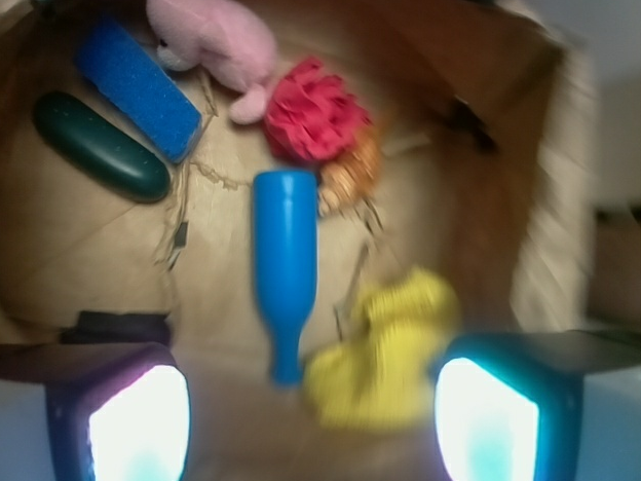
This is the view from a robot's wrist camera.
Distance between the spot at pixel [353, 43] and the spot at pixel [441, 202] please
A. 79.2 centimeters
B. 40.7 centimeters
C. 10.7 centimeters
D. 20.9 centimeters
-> C. 10.7 centimeters
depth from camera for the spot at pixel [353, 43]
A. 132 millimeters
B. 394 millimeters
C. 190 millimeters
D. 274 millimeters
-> C. 190 millimeters
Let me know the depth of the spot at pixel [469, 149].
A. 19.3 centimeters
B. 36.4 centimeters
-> A. 19.3 centimeters
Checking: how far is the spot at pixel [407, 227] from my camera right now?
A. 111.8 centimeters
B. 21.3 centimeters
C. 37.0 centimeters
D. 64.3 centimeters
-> B. 21.3 centimeters
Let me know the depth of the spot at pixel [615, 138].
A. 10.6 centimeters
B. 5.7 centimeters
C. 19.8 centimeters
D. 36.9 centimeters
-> C. 19.8 centimeters
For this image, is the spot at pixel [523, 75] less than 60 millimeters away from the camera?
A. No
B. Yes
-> A. No
